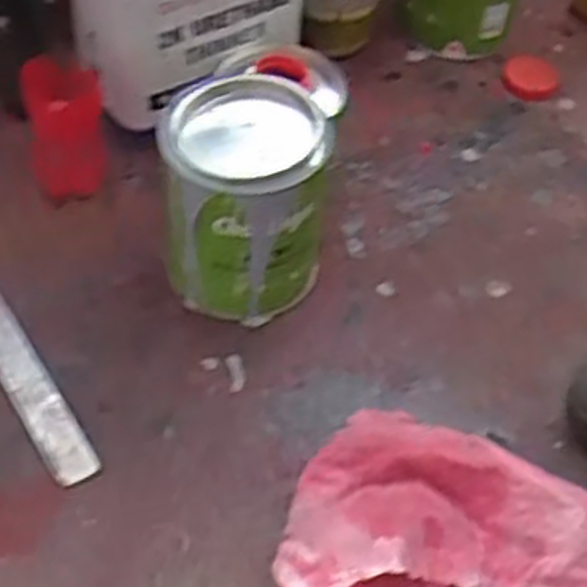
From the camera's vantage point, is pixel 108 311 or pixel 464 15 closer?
pixel 108 311

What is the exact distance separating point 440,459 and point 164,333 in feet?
0.682

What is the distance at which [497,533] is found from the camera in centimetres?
60.9

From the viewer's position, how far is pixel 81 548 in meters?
0.606

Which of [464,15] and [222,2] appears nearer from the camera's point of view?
[222,2]

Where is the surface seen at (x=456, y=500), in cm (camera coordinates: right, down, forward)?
(9.6, 12.2, 61.3)

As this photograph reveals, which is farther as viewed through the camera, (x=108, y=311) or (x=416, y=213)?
(x=416, y=213)

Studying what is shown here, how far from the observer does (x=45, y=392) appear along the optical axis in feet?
2.181

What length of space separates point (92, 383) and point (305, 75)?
0.959ft

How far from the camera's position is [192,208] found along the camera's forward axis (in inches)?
25.73

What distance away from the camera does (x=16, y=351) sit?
68.8 cm

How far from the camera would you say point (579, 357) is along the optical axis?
2.365 ft

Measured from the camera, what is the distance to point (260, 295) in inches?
27.58

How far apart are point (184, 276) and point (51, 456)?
0.499 feet

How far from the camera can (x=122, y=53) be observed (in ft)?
2.474

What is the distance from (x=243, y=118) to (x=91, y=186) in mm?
181

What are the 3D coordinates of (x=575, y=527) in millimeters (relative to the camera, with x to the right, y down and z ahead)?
(163, 136, 606)

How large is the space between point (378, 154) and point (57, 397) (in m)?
0.333

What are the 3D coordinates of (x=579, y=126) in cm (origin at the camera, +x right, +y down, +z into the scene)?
(24.2, -14.2, 87.7)

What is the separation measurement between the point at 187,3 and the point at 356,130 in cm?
17.7

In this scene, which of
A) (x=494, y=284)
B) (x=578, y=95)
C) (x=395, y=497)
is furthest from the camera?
(x=578, y=95)

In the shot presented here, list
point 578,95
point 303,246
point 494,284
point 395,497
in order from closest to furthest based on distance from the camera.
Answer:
point 395,497
point 303,246
point 494,284
point 578,95

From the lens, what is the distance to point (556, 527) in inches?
23.92
